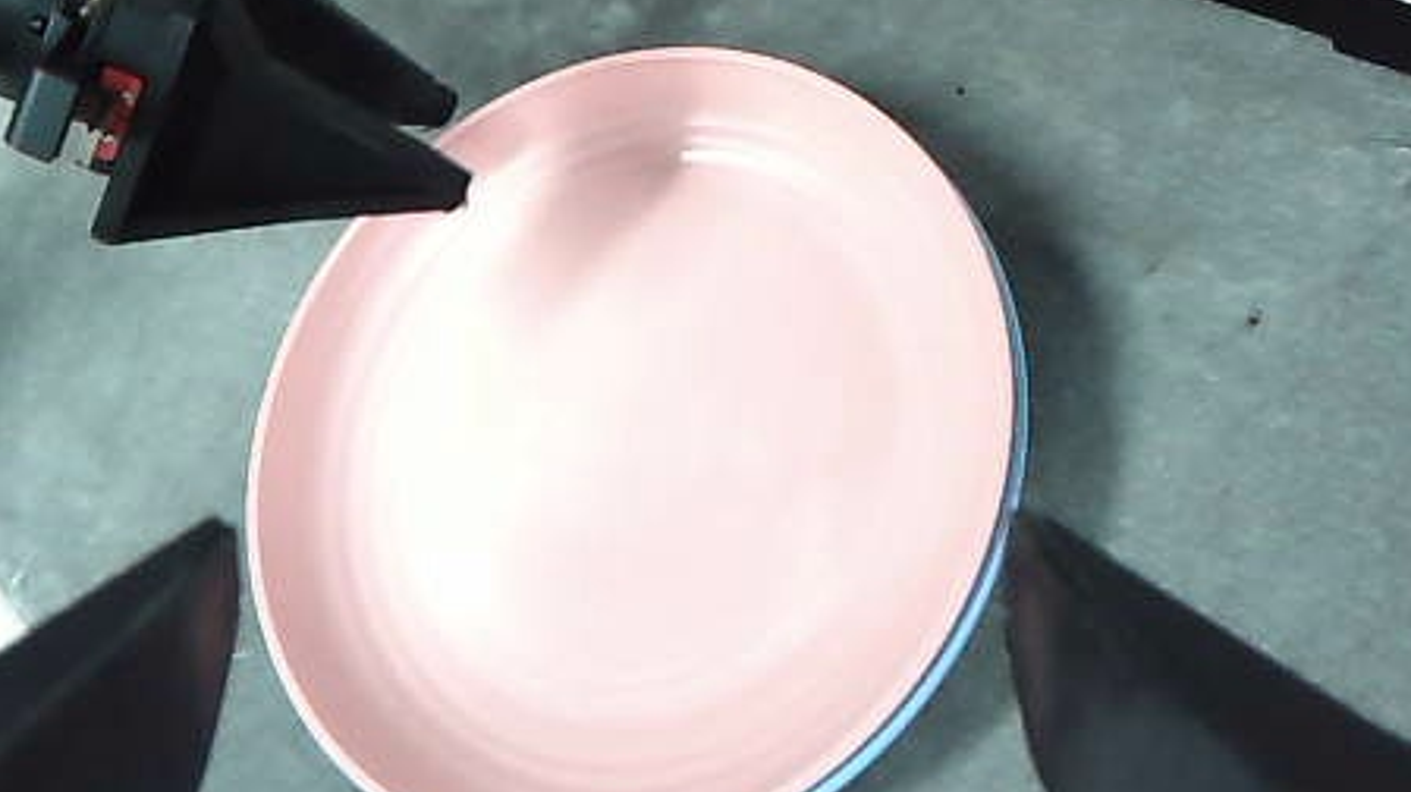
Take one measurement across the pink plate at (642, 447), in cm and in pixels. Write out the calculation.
True size ≈ 19.8 cm
Opposite edges: (340, 764), (935, 168)
Apparent size = √((935 - 340)² + (764 - 168)²) = 842 px
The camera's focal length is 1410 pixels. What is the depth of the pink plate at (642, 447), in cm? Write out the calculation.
Depth = focal length · true size / apparent size = 1410 · 19.8 / 842 = 33.2 cm
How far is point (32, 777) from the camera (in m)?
0.088
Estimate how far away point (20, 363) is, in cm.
50.2
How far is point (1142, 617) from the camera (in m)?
0.099
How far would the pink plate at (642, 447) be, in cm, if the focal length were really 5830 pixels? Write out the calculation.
Depth = focal length · true size / apparent size = 5830 · 19.8 / 842 = 137.1 cm
